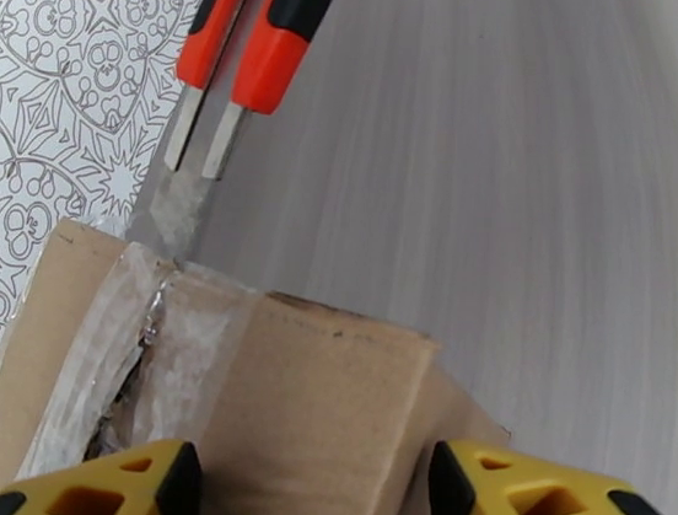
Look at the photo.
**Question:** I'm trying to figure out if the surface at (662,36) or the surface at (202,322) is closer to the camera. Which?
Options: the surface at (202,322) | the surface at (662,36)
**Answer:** the surface at (202,322)

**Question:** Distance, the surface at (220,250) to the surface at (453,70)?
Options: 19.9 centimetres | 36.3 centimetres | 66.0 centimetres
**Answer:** 19.9 centimetres

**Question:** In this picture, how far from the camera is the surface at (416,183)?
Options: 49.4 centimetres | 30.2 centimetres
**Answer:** 30.2 centimetres

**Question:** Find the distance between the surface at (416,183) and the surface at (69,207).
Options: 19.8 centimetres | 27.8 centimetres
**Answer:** 27.8 centimetres

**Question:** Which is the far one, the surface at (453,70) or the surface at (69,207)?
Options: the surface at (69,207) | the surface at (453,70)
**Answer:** the surface at (69,207)

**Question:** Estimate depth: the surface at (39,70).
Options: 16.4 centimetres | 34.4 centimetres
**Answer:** 34.4 centimetres

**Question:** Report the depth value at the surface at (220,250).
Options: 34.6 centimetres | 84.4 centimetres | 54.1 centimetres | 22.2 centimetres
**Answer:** 34.6 centimetres

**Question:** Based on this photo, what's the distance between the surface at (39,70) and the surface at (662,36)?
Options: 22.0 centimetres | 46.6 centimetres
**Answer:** 46.6 centimetres

